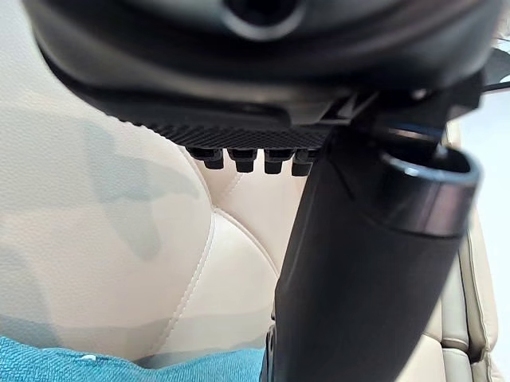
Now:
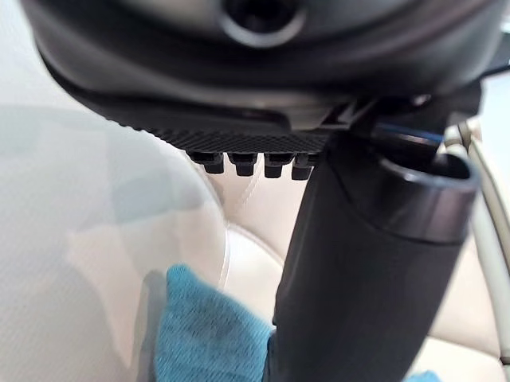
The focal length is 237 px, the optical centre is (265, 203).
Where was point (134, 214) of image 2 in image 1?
[160, 173]
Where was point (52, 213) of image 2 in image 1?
[106, 167]
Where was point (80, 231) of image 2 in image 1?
[124, 182]
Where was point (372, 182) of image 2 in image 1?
on the gripper
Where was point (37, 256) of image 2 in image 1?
[97, 196]
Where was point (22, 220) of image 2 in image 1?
[87, 169]
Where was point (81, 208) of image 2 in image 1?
[125, 165]
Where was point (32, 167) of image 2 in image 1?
[93, 132]
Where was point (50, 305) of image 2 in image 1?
[105, 231]
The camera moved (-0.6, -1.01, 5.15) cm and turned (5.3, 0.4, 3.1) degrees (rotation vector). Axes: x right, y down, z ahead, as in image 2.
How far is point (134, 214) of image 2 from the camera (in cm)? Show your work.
In image 1: (160, 173)
Lens distortion: small
Corrected for the turn = (160, 173) rotated by (-5.3, -0.4, -3.1) degrees = (158, 201)
Shift in x = 158 - 134 = 24 px
Pixels from centre = 158 - 265 = -107 px
Depth = (focal length · move right - pixels from centre · move ahead) / shift = (237 · (-0.6) - (-107) · 5.15) / 24 = (-142.2 - (-551.05)) / 24 = 408.85 / 24 = 17.0 cm
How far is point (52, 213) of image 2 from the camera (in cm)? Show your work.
In image 1: (106, 167)
Lens distortion: small
Corrected for the turn = (106, 167) rotated by (-5.3, -0.4, -3.1) degrees = (104, 198)
Shift in x = 104 - 52 = 52 px
Pixels from centre = 104 - 265 = -161 px
Depth = (focal length · move right - pixels from centre · move ahead) / shift = (237 · (-0.6) - (-161) · 5.15) / 52 = (-142.2 - (-829.15)) / 52 = 686.95 / 52 = 13.2 cm
